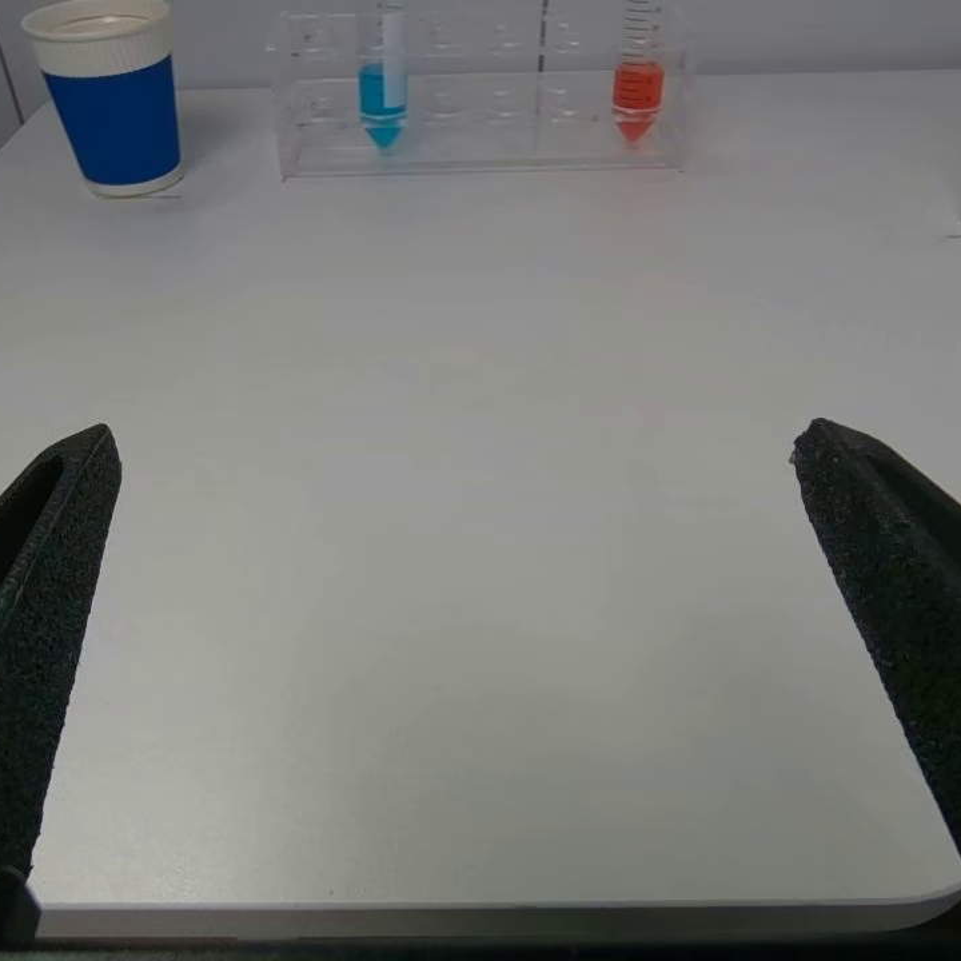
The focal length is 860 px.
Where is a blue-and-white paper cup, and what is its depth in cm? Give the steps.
Pixel: (126, 102)
Opposite edges: (54, 101), (173, 92)
Apparent size = sqrt((173 - 54)^2 + (101 - 92)^2) = 119 px
Actual size: about 6.4 cm
Depth = focal length * actual size / apparent size = 860 * 6.4 / 119 = 46.3 cm
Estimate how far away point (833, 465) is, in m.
0.109
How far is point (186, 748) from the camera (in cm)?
23.5
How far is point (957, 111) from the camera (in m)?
0.572
